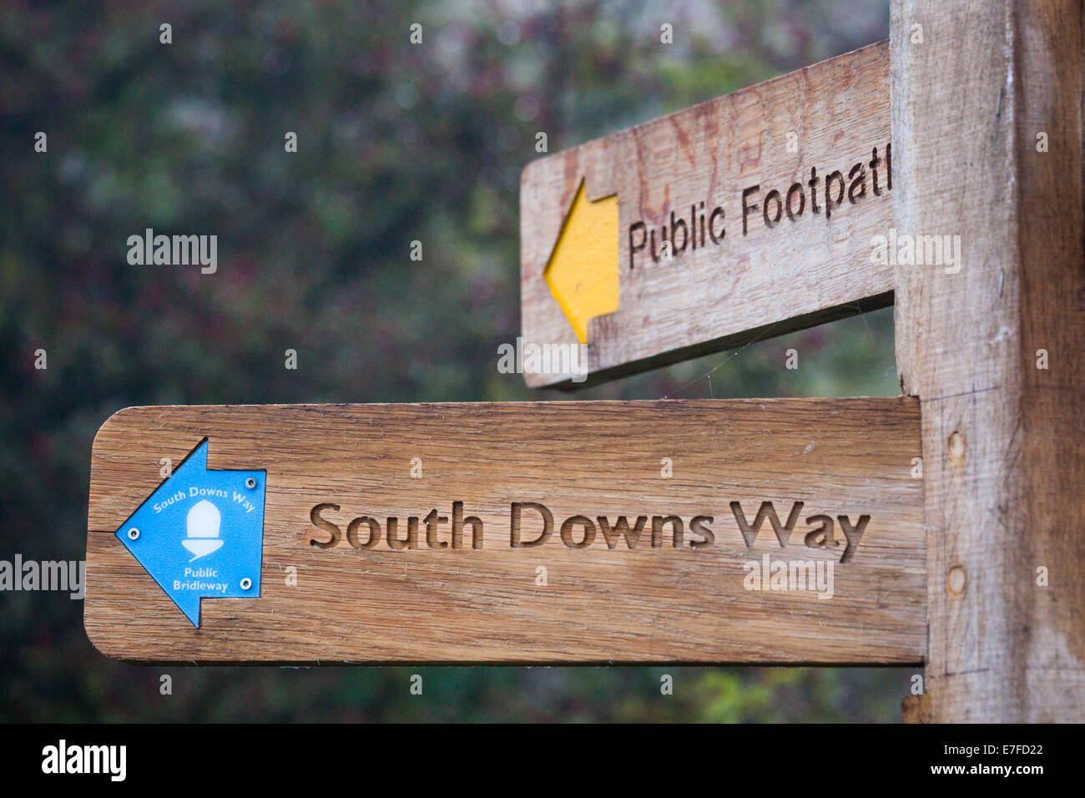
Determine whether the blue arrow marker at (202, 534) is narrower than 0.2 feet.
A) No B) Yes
A

